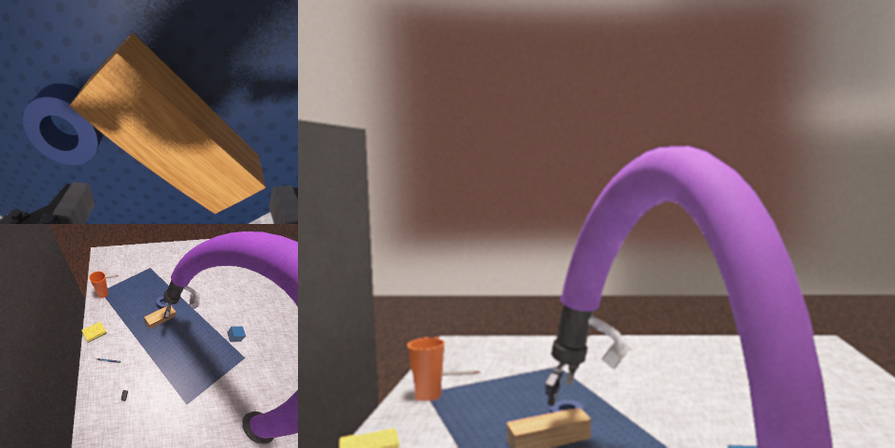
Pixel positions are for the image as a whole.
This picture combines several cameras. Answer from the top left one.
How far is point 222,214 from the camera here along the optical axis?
0.244m

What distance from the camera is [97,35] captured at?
0.538 ft

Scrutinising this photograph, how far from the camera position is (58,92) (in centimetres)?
17.8

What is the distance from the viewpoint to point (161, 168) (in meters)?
0.171

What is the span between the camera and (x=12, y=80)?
19.4 cm

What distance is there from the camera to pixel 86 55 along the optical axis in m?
0.173

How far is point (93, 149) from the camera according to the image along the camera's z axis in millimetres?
192

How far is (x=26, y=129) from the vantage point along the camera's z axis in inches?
7.60

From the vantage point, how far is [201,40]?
6.06 inches
